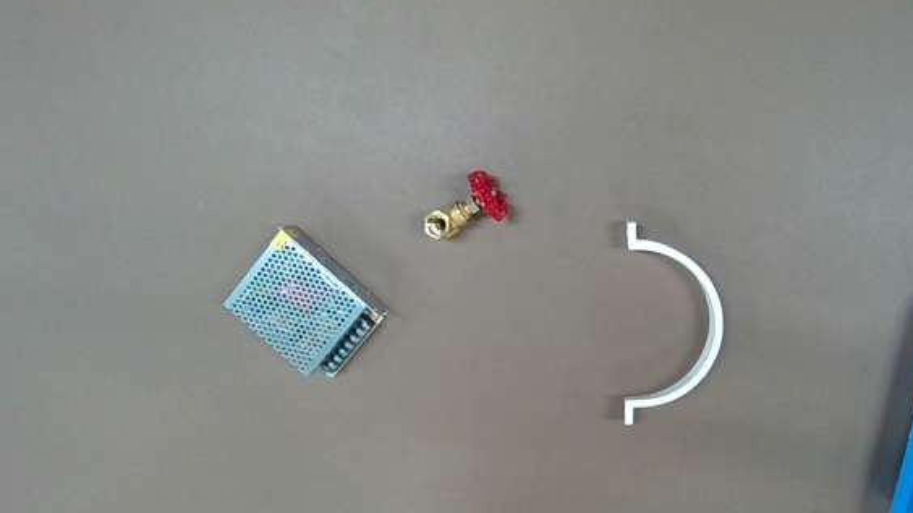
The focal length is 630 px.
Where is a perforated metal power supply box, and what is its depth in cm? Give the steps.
Pixel: (300, 300)
Endpoints: (256, 263), (356, 348)
Size in pixels = √((356 − 256)² + (348 − 263)²) = 131 px
Real size ≈ 12.6 cm
Distance from the camera = focal length × real size ÷ size in pixels = 630 × 12.6 ÷ 131 = 60.6 cm
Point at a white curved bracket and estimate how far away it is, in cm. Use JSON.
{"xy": [635, 402], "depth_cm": 61.3}
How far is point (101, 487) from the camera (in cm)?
71.0
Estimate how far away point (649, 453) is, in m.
0.65
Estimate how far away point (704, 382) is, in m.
0.63
